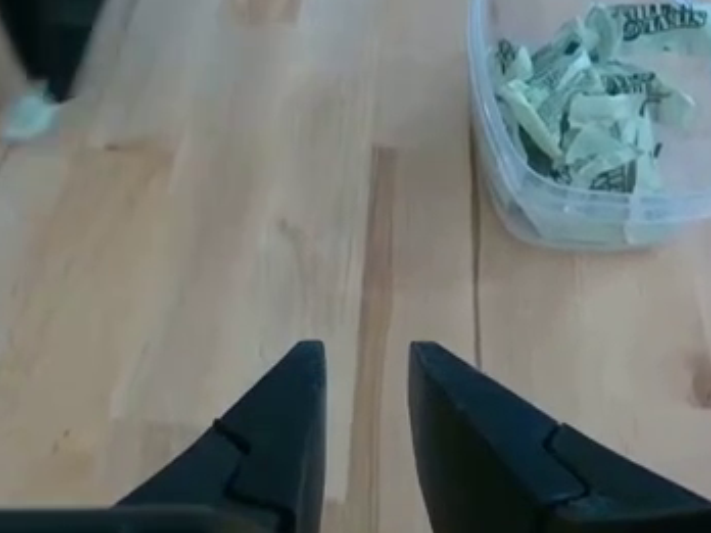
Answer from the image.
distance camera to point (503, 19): 34.1cm
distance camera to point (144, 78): 31.6cm
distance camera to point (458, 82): 32.1cm
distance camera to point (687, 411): 24.0cm
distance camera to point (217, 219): 27.5cm
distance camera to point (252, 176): 28.7cm
